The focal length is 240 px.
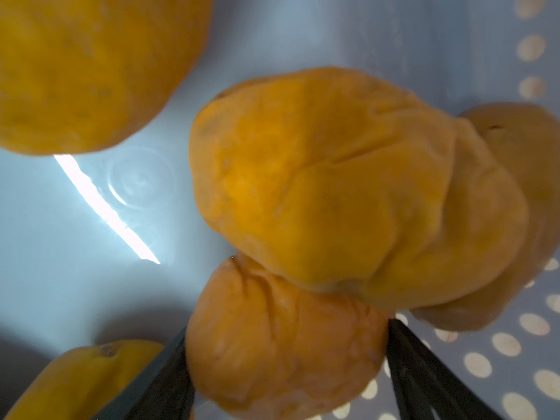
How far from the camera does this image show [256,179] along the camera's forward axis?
0.06 m

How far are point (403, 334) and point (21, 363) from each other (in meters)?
0.16

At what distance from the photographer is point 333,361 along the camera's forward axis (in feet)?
0.23

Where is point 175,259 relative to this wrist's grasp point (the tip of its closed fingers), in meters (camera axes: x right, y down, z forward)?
(-0.051, -0.028, 0.009)

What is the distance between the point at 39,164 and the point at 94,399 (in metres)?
0.07

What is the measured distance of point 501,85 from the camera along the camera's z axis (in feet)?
0.30

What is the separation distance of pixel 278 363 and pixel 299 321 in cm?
1.2

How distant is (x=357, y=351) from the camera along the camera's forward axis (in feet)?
0.24

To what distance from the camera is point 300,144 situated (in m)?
0.06

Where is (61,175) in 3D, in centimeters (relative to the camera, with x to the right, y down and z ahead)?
(-7.5, -1.1, 8.6)

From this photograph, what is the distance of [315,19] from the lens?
82 millimetres

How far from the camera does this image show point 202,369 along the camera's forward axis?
0.237 feet

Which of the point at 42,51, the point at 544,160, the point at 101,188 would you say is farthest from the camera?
the point at 101,188

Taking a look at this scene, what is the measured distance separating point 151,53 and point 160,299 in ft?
0.31

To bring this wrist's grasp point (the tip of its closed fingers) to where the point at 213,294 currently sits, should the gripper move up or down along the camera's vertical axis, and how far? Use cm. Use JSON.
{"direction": "up", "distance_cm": 2.3}

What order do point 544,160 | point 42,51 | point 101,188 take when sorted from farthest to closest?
point 101,188
point 544,160
point 42,51

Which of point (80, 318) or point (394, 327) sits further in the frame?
point (80, 318)

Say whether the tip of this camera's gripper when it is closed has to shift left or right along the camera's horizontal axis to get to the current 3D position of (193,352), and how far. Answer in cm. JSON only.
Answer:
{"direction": "left", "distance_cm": 3.3}

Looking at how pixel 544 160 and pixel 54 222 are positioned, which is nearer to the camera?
pixel 544 160

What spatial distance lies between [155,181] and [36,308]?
2.75 inches

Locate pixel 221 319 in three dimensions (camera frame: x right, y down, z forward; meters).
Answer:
(-0.017, 0.030, 0.072)

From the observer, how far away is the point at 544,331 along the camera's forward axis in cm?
9.1

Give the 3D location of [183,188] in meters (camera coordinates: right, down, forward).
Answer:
(-0.037, -0.008, 0.095)

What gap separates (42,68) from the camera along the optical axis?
0.04 m

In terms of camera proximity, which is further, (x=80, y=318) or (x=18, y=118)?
(x=80, y=318)

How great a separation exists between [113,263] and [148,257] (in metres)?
0.01

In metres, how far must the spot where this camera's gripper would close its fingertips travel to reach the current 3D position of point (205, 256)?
0.05
